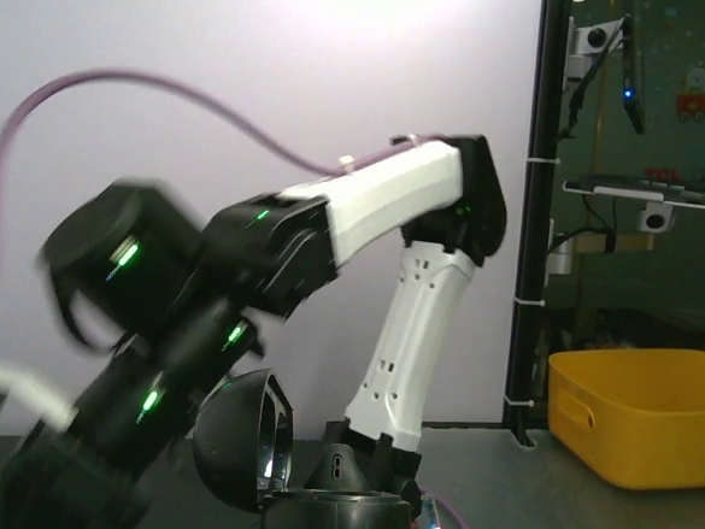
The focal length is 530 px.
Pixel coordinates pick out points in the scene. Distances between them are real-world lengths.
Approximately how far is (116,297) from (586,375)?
0.773m

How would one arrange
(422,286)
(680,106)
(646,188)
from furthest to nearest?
1. (680,106)
2. (646,188)
3. (422,286)

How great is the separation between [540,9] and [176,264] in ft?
2.233

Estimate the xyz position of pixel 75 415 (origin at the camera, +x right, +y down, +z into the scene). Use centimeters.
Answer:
(-14.4, 7.8, 26.4)

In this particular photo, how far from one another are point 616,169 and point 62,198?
256.8 centimetres

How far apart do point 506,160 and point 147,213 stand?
621 mm

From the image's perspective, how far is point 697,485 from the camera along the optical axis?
2.236 feet

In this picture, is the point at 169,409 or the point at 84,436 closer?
the point at 84,436

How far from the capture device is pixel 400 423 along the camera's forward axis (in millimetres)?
472

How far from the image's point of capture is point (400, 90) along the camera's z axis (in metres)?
0.746

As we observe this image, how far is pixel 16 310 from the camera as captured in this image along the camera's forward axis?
0.755 m

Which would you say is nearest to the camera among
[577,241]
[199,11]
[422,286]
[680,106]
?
[422,286]

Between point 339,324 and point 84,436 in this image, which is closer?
point 84,436

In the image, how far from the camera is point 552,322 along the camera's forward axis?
9.446 ft

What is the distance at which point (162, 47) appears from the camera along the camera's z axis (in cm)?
71.0

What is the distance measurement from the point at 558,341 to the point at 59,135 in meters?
2.750

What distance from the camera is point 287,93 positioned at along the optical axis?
28.94 inches

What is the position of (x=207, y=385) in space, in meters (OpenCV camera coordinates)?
(-0.083, 0.069, 0.297)

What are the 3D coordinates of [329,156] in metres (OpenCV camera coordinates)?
(-0.034, -0.155, 0.755)

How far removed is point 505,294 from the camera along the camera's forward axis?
81.0cm

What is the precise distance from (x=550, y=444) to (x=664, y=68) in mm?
2419

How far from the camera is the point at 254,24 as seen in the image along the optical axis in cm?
71.5

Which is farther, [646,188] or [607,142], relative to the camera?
[607,142]
